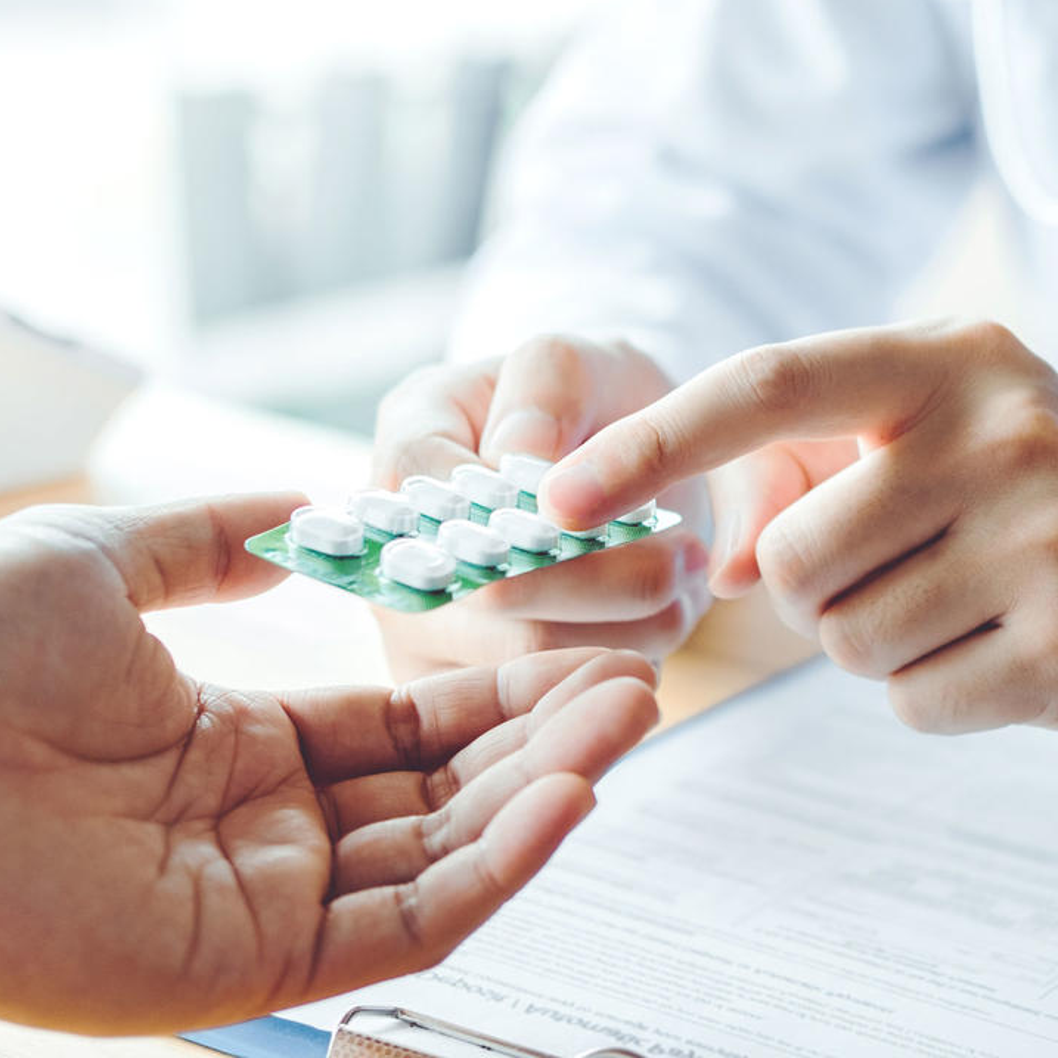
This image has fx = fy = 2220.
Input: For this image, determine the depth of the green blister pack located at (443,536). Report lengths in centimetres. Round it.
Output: Maybe 41 centimeters.
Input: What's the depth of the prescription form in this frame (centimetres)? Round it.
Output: 46 centimeters from the camera.
